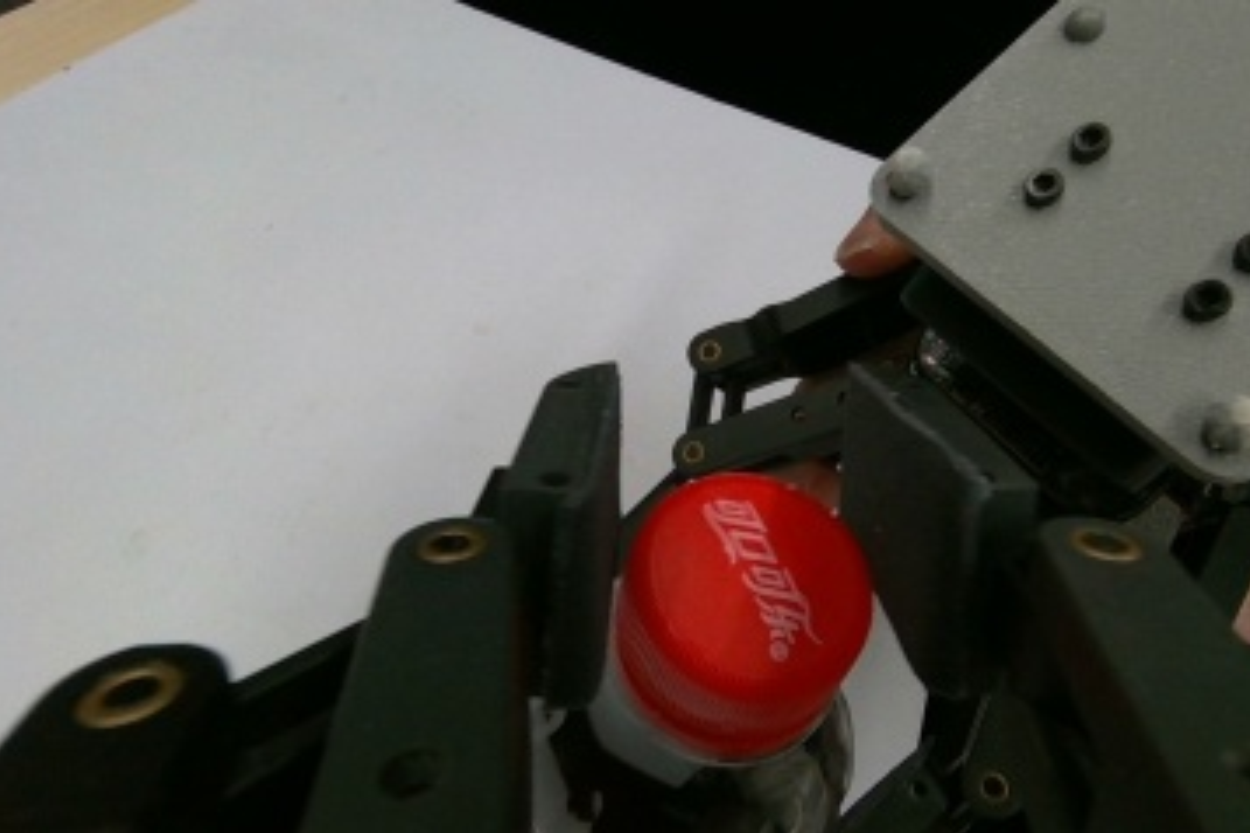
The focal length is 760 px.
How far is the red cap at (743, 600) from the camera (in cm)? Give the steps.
Physical span ≈ 3.8 cm
Opposite edges: (674, 740), (799, 490)
Span in pixels = √((799 − 674)² + (740 − 490)²) = 280 px
Depth = focal length × physical span ÷ span in pixels = 760 × 3.8 ÷ 280 = 10.3 cm
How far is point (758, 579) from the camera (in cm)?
10.0
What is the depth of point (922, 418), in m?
0.089
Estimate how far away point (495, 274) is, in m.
0.358
